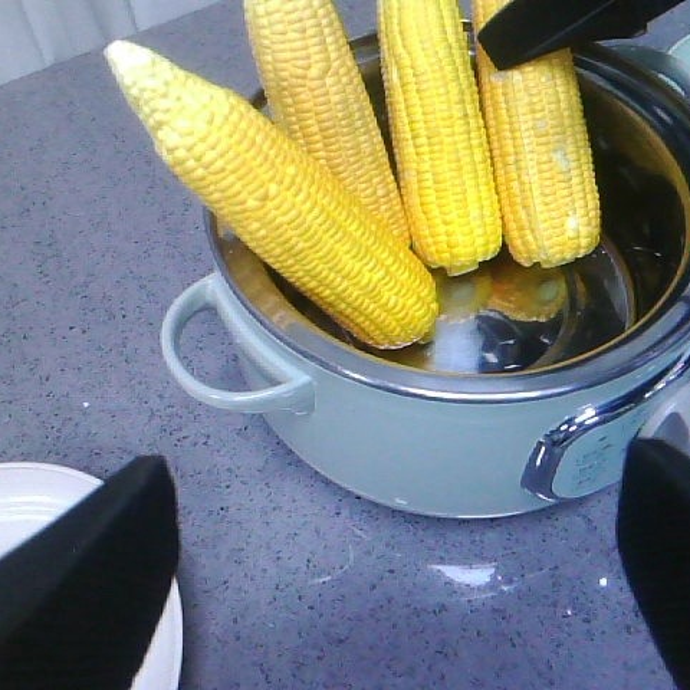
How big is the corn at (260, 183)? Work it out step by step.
True size: about 18.1 cm
Edges: (108, 46), (427, 333)
Size in the image = sqrt((427 - 108)^2 + (333 - 46)^2) = 429 px
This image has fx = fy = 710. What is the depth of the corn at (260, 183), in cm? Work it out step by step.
Depth = focal length * true size / size in the image = 710 * 18.1 / 429 = 30.0 cm
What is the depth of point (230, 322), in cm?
29.9
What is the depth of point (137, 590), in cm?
10.3
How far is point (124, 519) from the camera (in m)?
0.098
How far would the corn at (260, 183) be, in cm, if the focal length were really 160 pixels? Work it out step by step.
Depth = focal length * true size / size in the image = 160 * 18.1 / 429 = 6.8 cm
